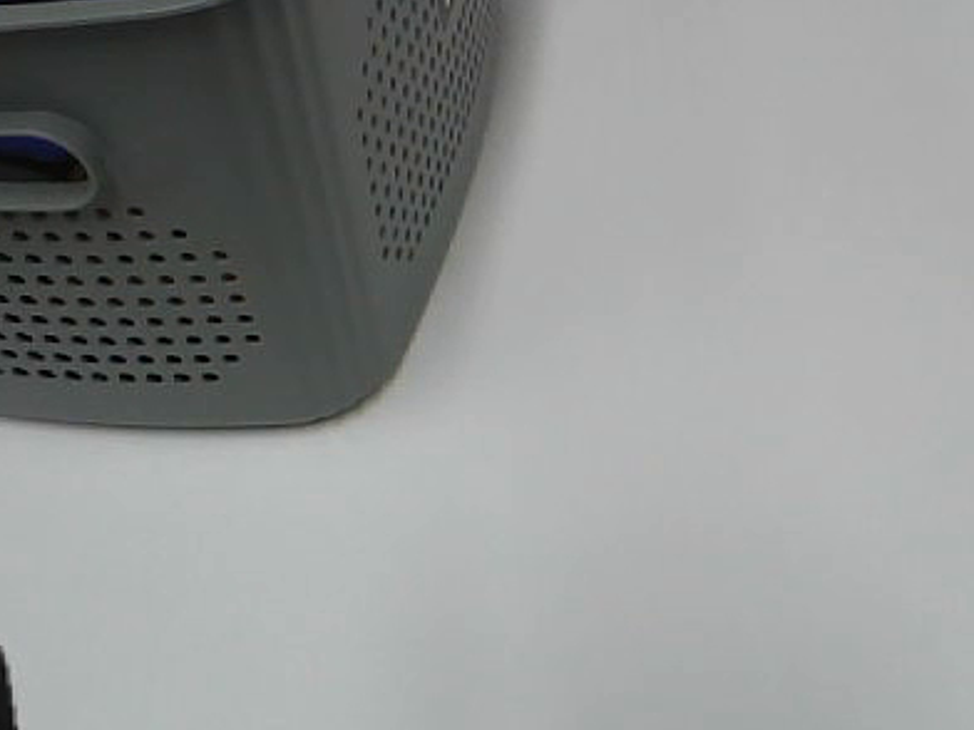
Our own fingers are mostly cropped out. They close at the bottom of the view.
Teleop check — nudging the hand 200 millimeters forward, would it still be short of the grey perforated basket located at 209,281? Reply YES or NO.
Answer: YES
Looking at the gripper, is the grey perforated basket located at 209,281 off to its left or its right?
Answer: left
